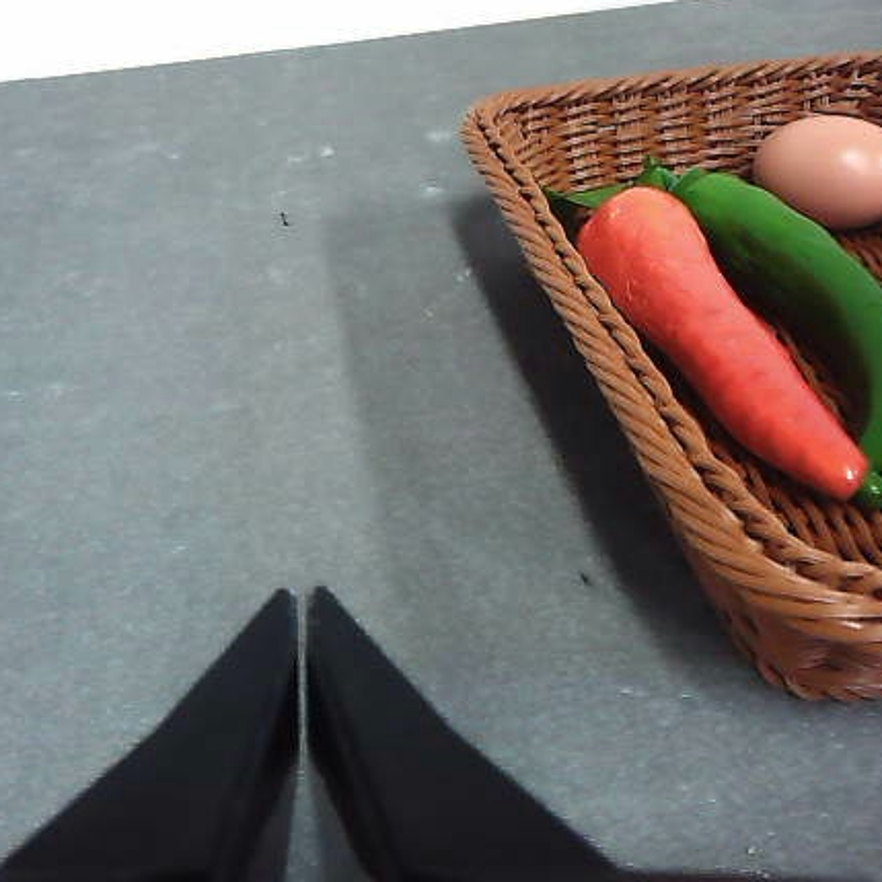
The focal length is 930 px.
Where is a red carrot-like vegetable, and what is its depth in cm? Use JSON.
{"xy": [642, 243], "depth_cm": 32.2}
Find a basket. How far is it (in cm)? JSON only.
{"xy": [829, 589], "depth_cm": 17.9}
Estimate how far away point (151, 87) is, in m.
0.671
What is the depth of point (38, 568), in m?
0.293
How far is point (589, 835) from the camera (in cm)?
20.9
